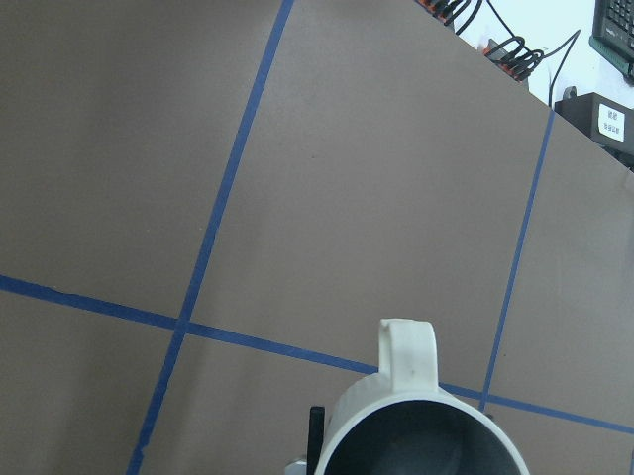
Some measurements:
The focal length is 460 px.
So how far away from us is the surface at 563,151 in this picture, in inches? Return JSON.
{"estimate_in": 25.5}

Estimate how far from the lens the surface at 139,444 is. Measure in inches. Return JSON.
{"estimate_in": 14.7}

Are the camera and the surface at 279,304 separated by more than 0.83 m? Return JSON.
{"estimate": false}

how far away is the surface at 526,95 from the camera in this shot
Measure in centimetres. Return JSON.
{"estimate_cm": 60.7}

